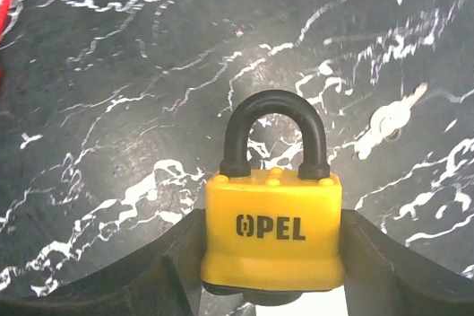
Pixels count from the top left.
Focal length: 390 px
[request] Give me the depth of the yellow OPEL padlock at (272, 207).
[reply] About 12.3 cm.
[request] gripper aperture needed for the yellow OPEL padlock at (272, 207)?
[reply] Roughly 4.4 cm.
